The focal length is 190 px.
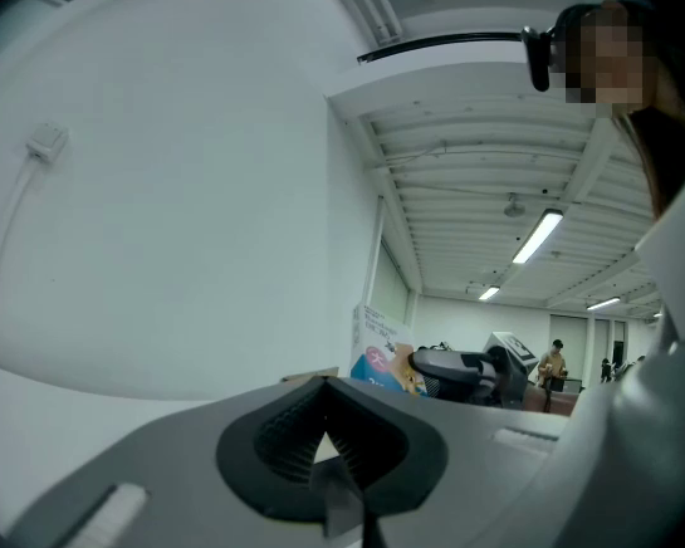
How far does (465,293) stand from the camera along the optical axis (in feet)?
15.159

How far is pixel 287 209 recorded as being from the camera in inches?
32.02

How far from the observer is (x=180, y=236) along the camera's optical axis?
0.427m

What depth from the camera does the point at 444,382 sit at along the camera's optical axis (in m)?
0.183

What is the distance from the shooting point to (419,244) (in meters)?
3.179

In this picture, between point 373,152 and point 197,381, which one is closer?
point 197,381

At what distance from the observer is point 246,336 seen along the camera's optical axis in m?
0.652

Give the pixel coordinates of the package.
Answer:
(382,353)

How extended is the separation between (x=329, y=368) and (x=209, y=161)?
133.2 centimetres

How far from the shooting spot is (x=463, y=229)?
8.051 ft

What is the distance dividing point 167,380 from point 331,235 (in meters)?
1.053

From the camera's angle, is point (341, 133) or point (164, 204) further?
point (341, 133)

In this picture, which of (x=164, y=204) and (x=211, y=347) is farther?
(x=211, y=347)

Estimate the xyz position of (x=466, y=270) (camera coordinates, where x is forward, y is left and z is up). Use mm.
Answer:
(3607, -2570, 83)

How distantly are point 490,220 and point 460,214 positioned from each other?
1.383ft

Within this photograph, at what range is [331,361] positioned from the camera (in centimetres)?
127.1

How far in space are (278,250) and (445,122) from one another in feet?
5.292

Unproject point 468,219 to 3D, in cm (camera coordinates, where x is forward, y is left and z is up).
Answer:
(223.4, -164.2, 71.7)
